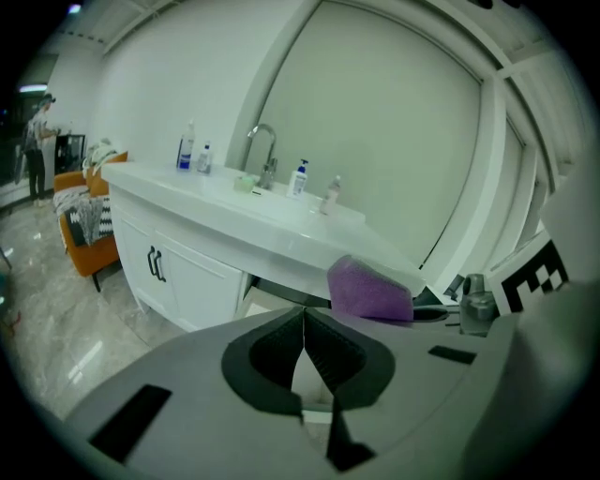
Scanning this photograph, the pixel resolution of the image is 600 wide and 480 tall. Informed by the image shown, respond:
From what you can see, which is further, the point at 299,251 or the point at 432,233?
the point at 432,233

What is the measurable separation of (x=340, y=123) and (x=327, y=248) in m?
0.830

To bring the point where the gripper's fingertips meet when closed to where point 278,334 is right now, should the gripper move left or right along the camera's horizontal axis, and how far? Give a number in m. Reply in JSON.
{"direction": "left", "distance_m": 0.020}

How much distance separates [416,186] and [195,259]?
1.167 meters

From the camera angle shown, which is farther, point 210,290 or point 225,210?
point 210,290

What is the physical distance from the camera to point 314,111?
64.6 centimetres

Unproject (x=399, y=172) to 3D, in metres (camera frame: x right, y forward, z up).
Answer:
(0.606, 0.727, 0.407)

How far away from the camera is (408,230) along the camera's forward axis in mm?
849

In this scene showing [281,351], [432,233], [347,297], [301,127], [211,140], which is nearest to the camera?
[281,351]

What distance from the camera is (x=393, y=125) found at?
0.626 m

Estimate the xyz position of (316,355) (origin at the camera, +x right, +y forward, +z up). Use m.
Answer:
(0.010, 0.081, -0.081)

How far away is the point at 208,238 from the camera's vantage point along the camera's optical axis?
0.268m

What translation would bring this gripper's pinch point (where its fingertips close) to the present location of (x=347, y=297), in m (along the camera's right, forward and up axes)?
(0.042, 0.033, -0.011)

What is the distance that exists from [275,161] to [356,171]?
0.495m

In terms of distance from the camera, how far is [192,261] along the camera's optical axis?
298 mm

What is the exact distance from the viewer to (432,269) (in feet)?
2.900

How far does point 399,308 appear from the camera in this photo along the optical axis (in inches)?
4.78

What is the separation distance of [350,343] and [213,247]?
30.8 cm

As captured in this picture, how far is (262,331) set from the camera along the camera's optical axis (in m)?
0.063

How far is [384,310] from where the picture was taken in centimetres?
12.6

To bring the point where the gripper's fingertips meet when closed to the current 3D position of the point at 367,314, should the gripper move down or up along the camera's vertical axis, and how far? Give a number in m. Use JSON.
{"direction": "down", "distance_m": 0.027}

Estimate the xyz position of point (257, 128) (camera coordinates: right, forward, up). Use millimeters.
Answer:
(-158, 419, 393)

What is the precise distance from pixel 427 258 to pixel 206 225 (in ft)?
4.623

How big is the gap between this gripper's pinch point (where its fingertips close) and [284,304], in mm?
272

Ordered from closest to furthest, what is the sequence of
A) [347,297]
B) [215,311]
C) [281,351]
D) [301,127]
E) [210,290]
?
[281,351] < [347,297] < [210,290] < [215,311] < [301,127]

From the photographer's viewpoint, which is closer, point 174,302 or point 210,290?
point 210,290

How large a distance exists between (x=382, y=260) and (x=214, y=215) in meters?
0.302
